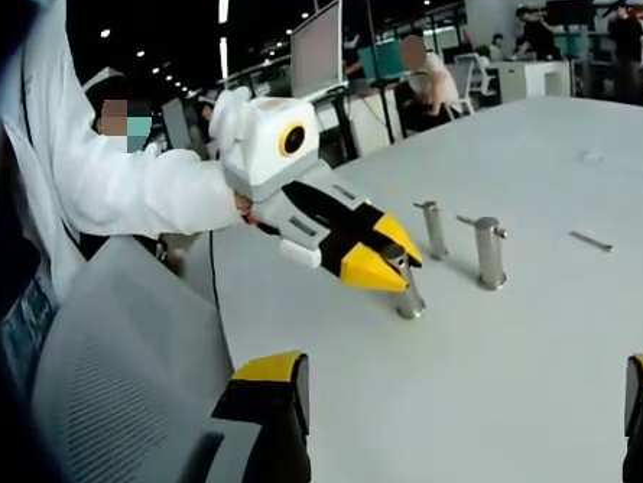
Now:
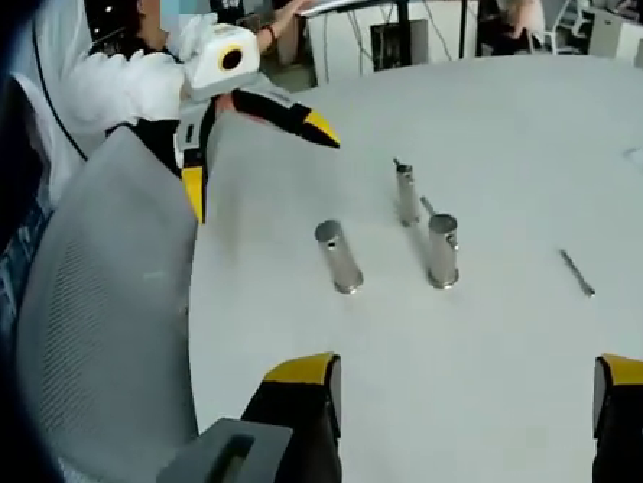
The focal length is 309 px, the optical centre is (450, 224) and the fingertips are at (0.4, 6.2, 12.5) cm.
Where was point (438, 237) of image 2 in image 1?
[486, 236]
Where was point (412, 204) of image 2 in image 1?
[441, 237]
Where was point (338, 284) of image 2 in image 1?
[404, 313]
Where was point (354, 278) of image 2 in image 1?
[417, 304]
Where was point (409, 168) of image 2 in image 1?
[432, 202]
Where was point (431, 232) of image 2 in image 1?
[478, 234]
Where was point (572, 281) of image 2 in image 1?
[591, 248]
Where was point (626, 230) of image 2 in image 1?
[611, 203]
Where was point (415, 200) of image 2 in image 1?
[444, 230]
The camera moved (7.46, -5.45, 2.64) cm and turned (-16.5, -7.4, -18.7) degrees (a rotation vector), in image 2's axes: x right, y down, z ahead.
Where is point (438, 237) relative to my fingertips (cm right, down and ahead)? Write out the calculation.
Same point in image 1: (486, 236)
Lens distortion: small
Without the rotation = (486, 236) rotated by (16.5, 7.4, 18.7) degrees = (537, 165)
Disparity in x = 537 - 438 = 99 px
Pixels from centre = 537 - 450 = 87 px
Depth = (focal length × move right - pixels from centre × move ahead) / disparity = (309 × 7.46 - 87 × 2.64) / 99 = (2305.14 - 229.68) / 99 = 2075.46 / 99 = 21.0 cm
Right of the camera = (x - centre x) × depth / focal length = (438 - 450) × 21.0 / 309 = -0.8 cm
Down from the camera = (y - centre y) × depth / focal length = (237 - 224) × 21.0 / 309 = 0.9 cm
From the fingertips = (right, down, depth) - fingertips = (-0.8, 0.9, 21.0) - (0.4, 6.2, 12.5) = (-1.2, -5.3, 8.5) cm
Between the fingers? no
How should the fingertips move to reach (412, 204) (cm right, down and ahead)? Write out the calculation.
Same point in image 1: (441, 237)
Lens distortion: small
Without the rotation = (441, 237) rotated by (16.5, 7.4, 18.7) degrees = (492, 151)
Disparity in x = 492 - 412 = 80 px
Pixels from centre = 492 - 450 = 42 px
Depth = (focal length × move right - pixels from centre × move ahead) / disparity = (309 × 7.46 - 42 × 2.64) / 80 = (2305.14 - 110.88) / 80 = 2194.26 / 80 = 27.4 cm
Right of the camera = (x - centre x) × depth / focal length = (412 - 450) × 27.4 / 309 = -3.4 cm
Down from the camera = (y - centre y) × depth / focal length = (204 - 224) × 27.4 / 309 = -1.8 cm
From the fingertips = (right, down, depth) - fingertips = (-3.4, -1.8, 27.4) - (0.4, 6.2, 12.5) = (-3.8, -8.0, 14.9) cm
Between the fingers? no
